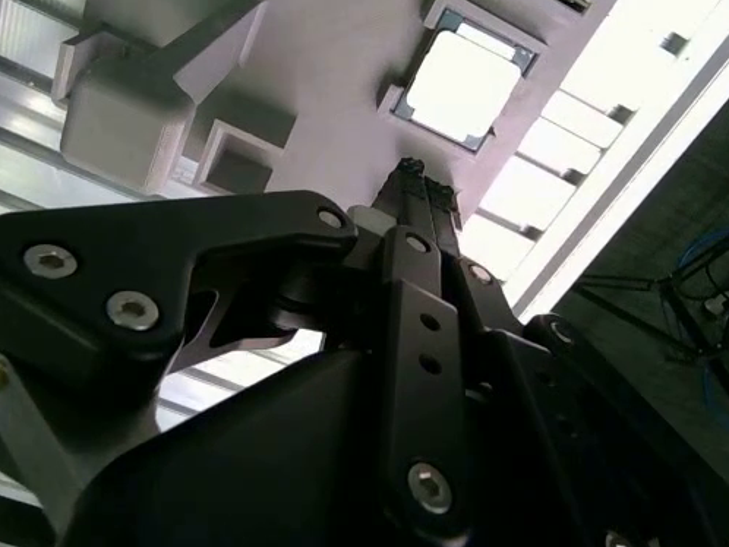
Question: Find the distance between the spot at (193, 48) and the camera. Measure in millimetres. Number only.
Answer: 184

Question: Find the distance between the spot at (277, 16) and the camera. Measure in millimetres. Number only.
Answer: 264

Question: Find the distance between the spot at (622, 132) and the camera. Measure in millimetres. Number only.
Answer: 296

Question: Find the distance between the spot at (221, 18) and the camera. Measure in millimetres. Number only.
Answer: 220

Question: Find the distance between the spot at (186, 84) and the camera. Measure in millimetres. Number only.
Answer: 180

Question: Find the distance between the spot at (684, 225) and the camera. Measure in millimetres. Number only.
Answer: 1252

